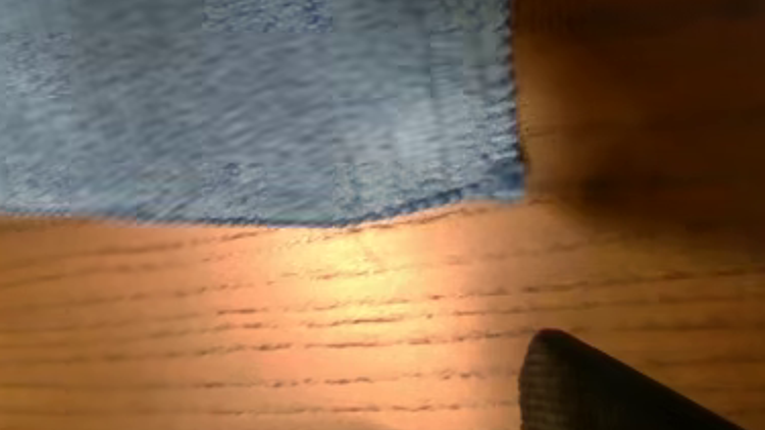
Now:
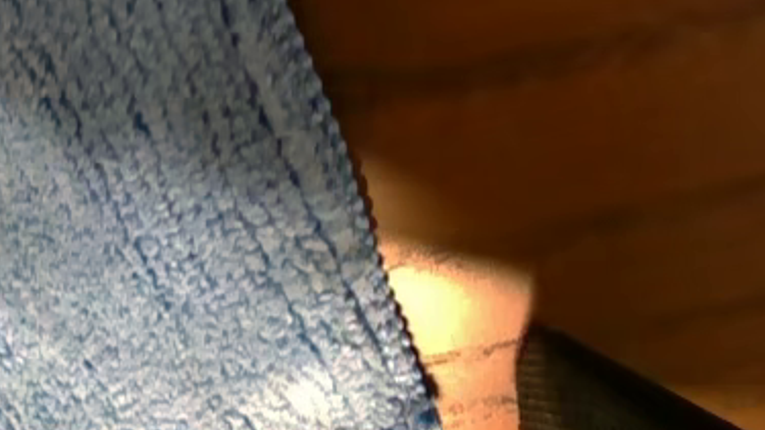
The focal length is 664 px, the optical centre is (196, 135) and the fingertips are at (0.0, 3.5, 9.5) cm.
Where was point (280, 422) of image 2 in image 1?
[378, 163]
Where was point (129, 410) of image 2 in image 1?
[239, 138]
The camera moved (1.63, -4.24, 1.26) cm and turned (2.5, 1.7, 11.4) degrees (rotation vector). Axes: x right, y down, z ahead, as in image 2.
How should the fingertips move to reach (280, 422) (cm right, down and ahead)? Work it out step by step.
In image 1: (378, 163)
Lens distortion: small
Corrected for the turn = (378, 163) rotated by (-2.5, -1.7, -11.4) degrees = (362, 157)
Disparity in y = 157 - 422 = -265 px
Pixels from centre = 157 - 135 = 22 px
Depth = (focal length × move down - pixels from centre × move ahead) / disparity = (664 × (-4.24) - 22 × 1.26) / (-265) = (-2815.36 - 27.72) / (-265) = -2843.08 / (-265) = 10.7 cm
Right of the camera = (x - centre x) × depth / focal length = (280 - 196) × 10.7 / 664 = 1.4 cm
Down from the camera = (y - centre y) × depth / focal length = (422 - 135) × 10.7 / 664 = 4.6 cm
From the fingertips = (right, down, depth) - fingertips = (1.4, 4.6, 10.7) - (0.0, 3.5, 9.5) = (1.4, 1.1, 1.2) cm
Between the fingers? maybe
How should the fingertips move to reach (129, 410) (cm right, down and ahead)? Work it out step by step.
In image 1: (239, 138)
Lens distortion: small
Corrected for the turn = (239, 138) rotated by (-2.5, -1.7, -11.4) degrees = (222, 160)
Disparity in y = 160 - 410 = -250 px
Pixels from centre = 160 - 135 = 25 px
Depth = (focal length × move down - pixels from centre × move ahead) / disparity = (664 × (-4.24) - 25 × 1.26) / (-250) = (-2815.36 - 31.5) / (-250) = -2846.86 / (-250) = 11.4 cm
Right of the camera = (x - centre x) × depth / focal length = (129 - 196) × 11.4 / 664 = -1.2 cm
Down from the camera = (y - centre y) × depth / focal length = (410 - 135) × 11.4 / 664 = 4.7 cm
From the fingertips = (right, down, depth) - fingertips = (-1.2, 4.7, 11.4) - (0.0, 3.5, 9.5) = (-1.2, 1.2, 1.9) cm
Between the fingers? no
